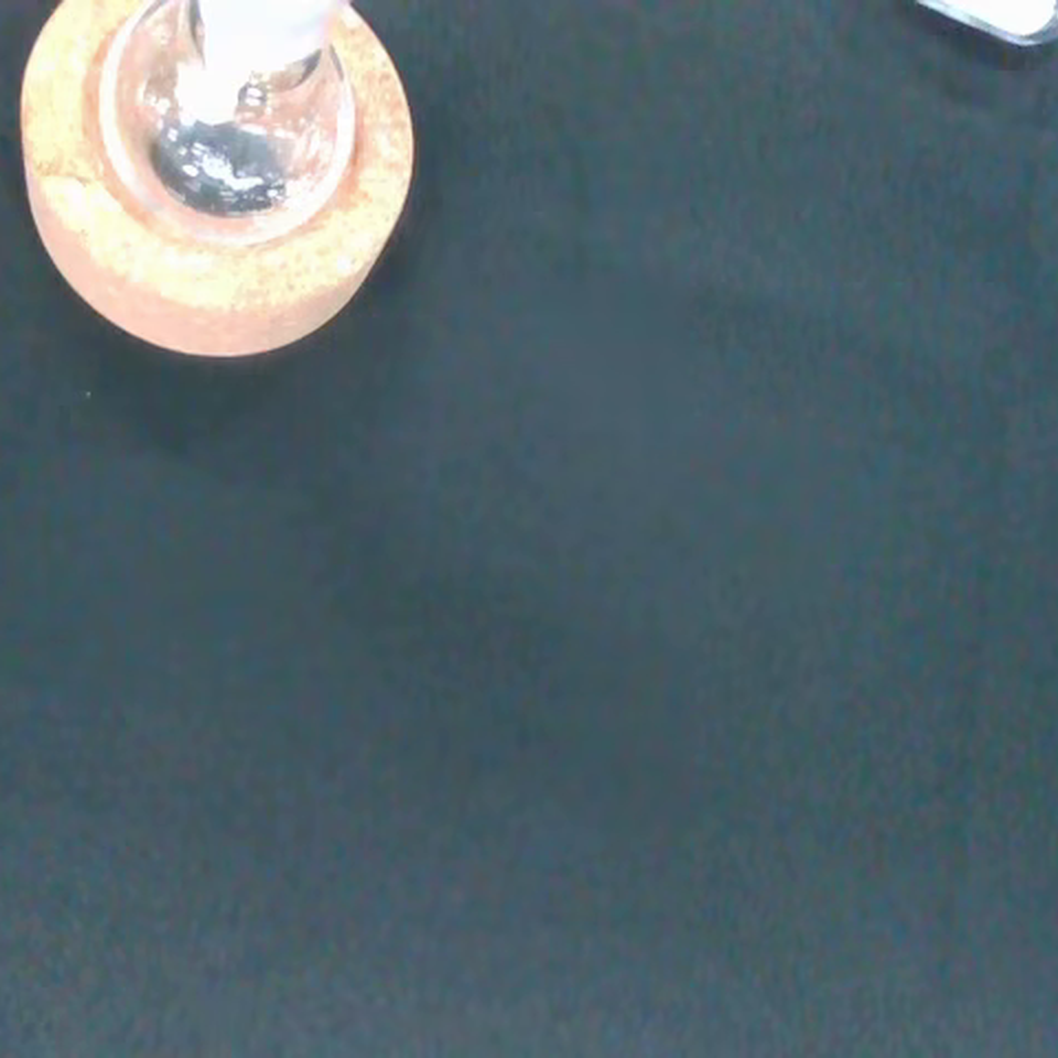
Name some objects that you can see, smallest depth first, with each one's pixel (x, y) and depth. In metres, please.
clear glass object: [223, 120]; 0.256 m
round cork stand: [190, 296]; 0.265 m

